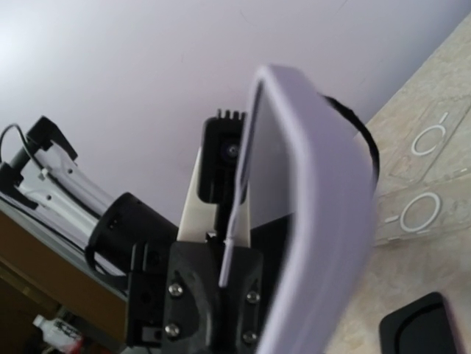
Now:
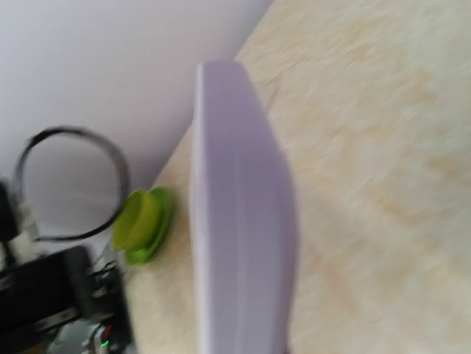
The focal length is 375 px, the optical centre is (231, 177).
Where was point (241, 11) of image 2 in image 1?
[426, 27]
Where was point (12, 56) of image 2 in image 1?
[187, 26]
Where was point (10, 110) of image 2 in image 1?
[173, 80]
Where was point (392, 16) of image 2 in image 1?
out of view
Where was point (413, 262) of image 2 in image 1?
out of view
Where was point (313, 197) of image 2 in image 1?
out of view
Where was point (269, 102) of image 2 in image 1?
[461, 118]
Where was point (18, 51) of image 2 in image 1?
[194, 22]
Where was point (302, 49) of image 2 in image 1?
out of view
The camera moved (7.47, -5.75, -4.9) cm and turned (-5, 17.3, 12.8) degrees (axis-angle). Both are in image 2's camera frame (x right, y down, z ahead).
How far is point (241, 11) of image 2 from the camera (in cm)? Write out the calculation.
In image 1: (426, 27)
Lens distortion: too large to triangulate
Depth ≈ 72.6 cm
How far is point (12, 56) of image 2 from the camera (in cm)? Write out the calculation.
In image 1: (187, 26)
Lens distortion: too large to triangulate
Depth ≈ 60.5 cm
